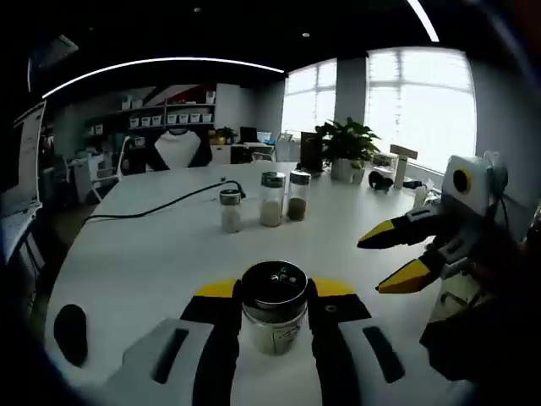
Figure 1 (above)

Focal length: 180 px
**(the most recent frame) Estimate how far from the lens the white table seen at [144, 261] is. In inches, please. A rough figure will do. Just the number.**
10

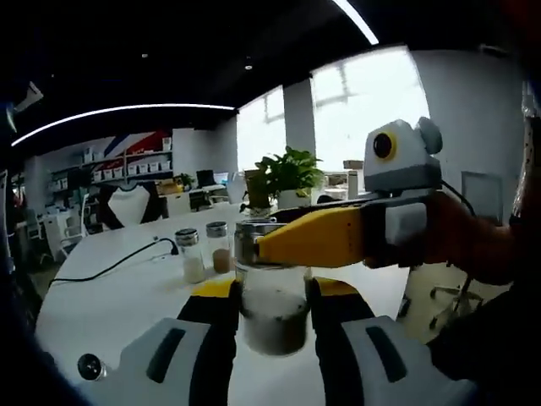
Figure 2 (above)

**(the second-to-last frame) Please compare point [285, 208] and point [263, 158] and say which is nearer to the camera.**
point [285, 208]

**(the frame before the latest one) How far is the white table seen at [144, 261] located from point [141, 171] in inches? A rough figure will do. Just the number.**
195

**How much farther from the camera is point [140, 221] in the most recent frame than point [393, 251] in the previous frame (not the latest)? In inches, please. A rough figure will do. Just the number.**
22

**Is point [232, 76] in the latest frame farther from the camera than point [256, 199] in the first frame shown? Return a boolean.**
true

